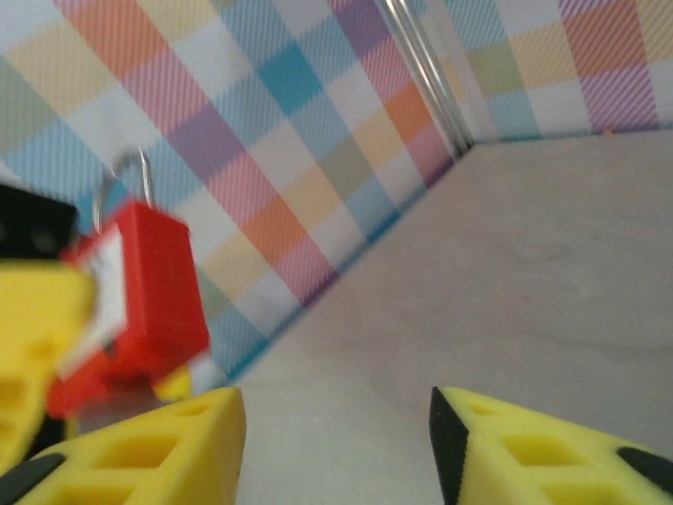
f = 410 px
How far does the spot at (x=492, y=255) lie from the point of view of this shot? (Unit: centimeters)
52.9

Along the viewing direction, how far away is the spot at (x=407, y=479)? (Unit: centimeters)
36.3

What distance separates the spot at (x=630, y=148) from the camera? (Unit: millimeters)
538

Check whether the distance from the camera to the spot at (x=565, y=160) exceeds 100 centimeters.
Nope.

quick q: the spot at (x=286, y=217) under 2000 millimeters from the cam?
Yep.

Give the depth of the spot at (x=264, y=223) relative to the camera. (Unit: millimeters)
682

